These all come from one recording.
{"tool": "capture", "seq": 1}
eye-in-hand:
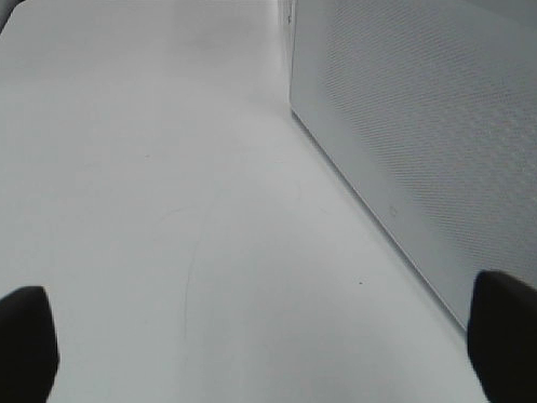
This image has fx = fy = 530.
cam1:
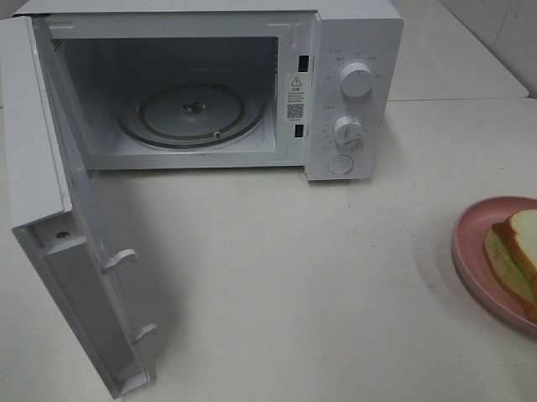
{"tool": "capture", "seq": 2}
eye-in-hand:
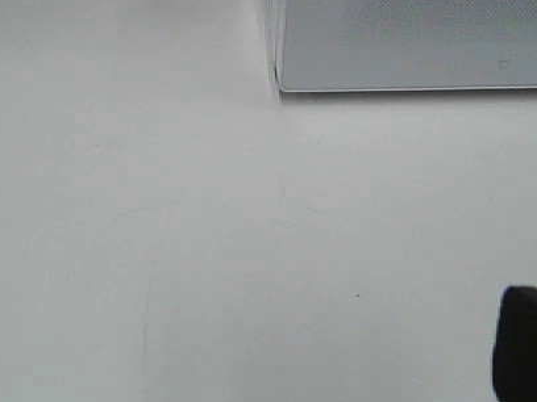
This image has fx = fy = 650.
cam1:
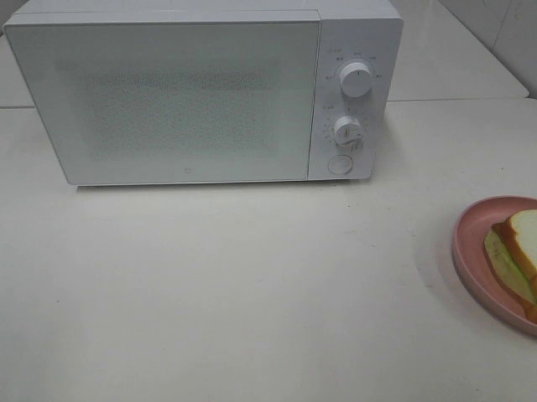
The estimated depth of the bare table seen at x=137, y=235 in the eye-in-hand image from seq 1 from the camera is 44.6 centimetres.
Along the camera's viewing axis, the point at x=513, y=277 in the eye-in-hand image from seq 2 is 43.6 centimetres out.
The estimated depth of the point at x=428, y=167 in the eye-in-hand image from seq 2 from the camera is 49.7 centimetres.
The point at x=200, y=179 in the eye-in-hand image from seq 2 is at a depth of 48.2 centimetres.
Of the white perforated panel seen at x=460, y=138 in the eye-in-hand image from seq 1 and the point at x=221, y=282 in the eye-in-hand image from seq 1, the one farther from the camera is the point at x=221, y=282 in the eye-in-hand image from seq 1.
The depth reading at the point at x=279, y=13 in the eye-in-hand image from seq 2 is 48.6 centimetres.
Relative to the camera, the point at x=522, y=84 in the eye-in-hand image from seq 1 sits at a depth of 26.7 centimetres.
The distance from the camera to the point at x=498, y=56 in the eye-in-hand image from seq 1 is 27.5 centimetres.
